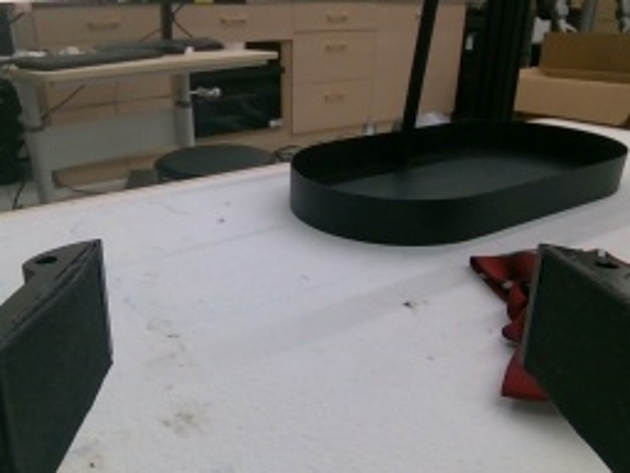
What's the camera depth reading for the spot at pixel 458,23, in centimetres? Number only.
341
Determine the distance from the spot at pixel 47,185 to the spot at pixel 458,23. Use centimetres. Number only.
272
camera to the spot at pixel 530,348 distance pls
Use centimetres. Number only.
10
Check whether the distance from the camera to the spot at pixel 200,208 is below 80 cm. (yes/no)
Yes
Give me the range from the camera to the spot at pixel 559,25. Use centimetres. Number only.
322
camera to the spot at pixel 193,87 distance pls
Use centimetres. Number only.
258
